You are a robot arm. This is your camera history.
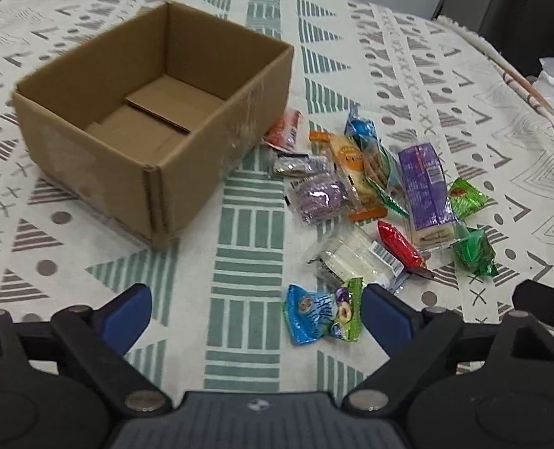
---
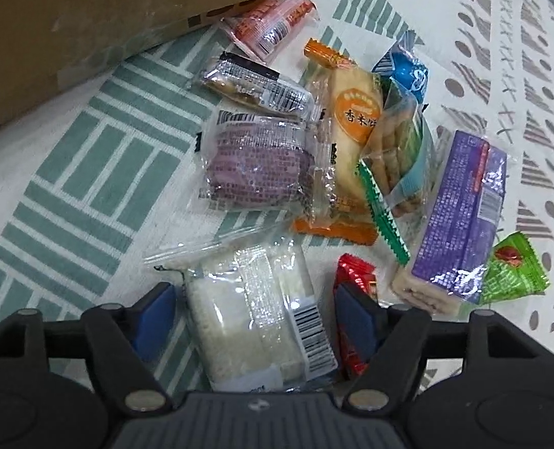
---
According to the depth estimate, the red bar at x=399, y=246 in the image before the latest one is 31.2 centimetres from the camera.
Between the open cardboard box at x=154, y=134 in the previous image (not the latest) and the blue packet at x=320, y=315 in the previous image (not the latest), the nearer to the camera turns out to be the blue packet.
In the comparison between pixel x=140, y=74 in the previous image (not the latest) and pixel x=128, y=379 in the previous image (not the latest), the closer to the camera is pixel x=128, y=379 in the previous image (not the latest).
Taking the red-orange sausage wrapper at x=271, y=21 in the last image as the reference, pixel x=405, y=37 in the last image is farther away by 2.9 centimetres.
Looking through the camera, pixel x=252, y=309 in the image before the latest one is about 27.9 centimetres away.
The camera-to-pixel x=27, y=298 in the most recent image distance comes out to 12.9 centimetres.
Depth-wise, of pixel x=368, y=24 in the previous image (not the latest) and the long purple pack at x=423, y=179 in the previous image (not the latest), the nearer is the long purple pack at x=423, y=179 in the previous image (not the latest).
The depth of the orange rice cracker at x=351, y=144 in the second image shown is 17.0 centimetres.
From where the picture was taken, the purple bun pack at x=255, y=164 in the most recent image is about 15.5 centimetres away.
